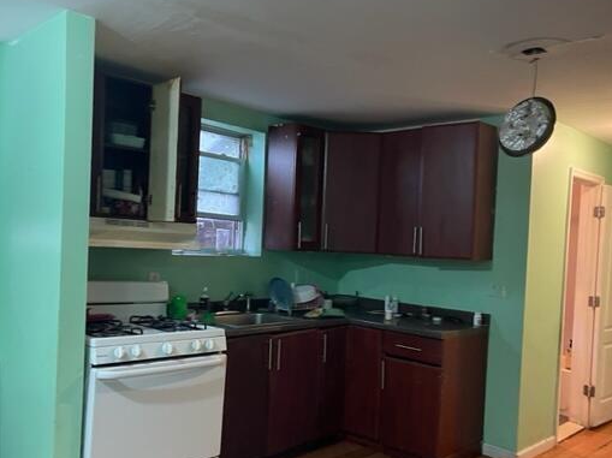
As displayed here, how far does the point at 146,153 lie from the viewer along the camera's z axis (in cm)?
324

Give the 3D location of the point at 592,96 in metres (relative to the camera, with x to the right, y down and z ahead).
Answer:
(1.67, -0.77, 3.34)

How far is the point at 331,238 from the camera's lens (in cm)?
432

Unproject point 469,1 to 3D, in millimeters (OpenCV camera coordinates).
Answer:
(613, -850, 2152)

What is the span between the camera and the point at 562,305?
417 centimetres

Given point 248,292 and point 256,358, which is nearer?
point 256,358

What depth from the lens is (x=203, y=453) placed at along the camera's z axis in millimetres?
2961

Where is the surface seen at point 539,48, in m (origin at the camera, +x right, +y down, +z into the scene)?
(1.06, -0.82, 2.60)

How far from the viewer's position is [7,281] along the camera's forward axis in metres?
2.83

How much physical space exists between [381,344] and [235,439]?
3.84 ft

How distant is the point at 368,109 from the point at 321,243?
105cm

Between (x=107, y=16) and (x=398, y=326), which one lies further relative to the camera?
(x=398, y=326)

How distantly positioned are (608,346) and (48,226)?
14.8 ft

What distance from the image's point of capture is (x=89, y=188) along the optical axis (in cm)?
256

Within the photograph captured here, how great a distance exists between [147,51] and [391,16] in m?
1.30

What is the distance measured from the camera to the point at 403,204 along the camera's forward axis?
13.6 ft

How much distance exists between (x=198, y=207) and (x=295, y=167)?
0.75m

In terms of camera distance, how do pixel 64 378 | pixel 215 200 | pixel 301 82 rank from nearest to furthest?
pixel 64 378 → pixel 301 82 → pixel 215 200

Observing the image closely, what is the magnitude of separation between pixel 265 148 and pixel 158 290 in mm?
1409

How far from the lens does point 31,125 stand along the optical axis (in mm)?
2692

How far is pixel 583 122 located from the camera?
399 cm

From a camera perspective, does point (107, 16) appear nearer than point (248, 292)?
Yes

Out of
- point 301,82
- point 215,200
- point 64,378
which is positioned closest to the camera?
point 64,378
